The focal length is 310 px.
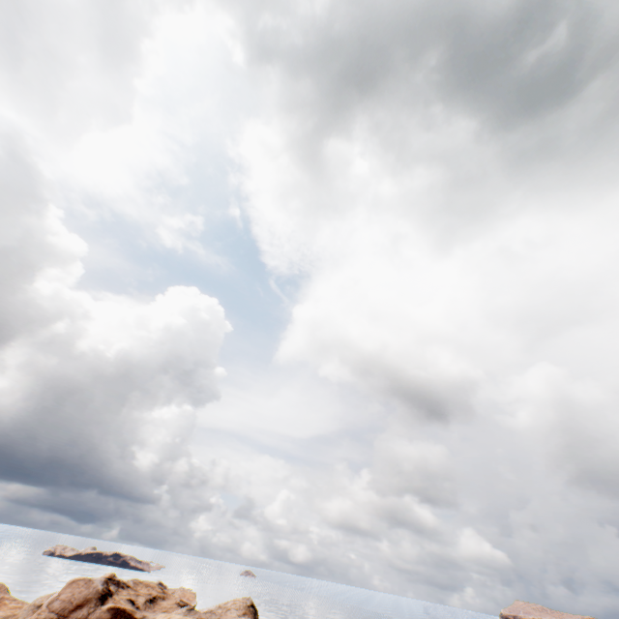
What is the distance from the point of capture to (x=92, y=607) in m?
33.9

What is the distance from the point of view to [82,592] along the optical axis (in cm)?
3522

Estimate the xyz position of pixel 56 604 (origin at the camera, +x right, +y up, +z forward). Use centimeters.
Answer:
(-2801, -3262, 3428)

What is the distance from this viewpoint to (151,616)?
3491 centimetres

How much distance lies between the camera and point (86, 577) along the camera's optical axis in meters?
36.6

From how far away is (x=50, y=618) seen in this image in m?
33.0

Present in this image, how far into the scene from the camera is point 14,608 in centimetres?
3797

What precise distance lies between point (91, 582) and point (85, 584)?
0.56m

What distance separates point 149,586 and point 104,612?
72.3ft

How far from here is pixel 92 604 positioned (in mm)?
34125

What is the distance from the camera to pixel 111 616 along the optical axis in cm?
3316

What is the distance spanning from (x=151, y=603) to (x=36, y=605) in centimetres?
1728

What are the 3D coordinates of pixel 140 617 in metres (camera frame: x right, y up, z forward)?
(-18.37, -33.53, 33.69)

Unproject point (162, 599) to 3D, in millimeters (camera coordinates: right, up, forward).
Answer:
(-23396, -45949, 49094)

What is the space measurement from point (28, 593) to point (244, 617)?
7604 cm

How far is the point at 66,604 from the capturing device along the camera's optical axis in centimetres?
3409
